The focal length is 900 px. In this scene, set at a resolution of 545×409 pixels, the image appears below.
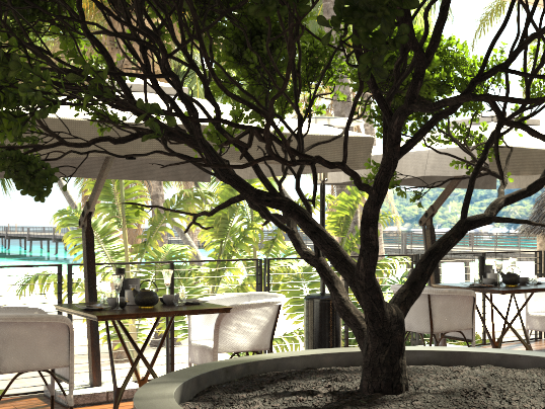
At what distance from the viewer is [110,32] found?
8.09ft

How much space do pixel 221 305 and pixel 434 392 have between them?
3826mm

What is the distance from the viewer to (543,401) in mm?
2355

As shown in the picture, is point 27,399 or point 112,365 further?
point 27,399

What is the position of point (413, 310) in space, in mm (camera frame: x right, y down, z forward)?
(1152, 864, 7245)

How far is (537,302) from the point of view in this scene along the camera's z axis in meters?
8.34

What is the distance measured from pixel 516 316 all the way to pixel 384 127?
20.0 ft

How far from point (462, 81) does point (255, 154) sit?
1920 millimetres

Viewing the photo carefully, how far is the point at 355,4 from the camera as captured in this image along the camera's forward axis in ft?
4.35

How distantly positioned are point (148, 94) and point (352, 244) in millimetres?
8800

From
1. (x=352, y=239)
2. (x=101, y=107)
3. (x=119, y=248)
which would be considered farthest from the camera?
(x=352, y=239)

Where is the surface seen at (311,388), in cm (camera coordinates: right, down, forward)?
(11, 53, 260)

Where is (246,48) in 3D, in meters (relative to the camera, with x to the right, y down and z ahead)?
(-0.10, -0.63, 3.63)

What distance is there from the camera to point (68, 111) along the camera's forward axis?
499 cm

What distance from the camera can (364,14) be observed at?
1.30 metres

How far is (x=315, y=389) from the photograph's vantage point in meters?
2.60

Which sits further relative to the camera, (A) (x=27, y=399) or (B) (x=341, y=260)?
(A) (x=27, y=399)

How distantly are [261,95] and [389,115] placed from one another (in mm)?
1494

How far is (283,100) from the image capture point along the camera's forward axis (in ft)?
11.9

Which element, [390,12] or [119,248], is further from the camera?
[119,248]

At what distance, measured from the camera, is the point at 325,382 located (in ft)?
8.87

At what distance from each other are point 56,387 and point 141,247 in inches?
253

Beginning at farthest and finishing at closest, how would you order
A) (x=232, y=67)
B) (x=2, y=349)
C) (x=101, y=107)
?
(x=2, y=349) → (x=232, y=67) → (x=101, y=107)
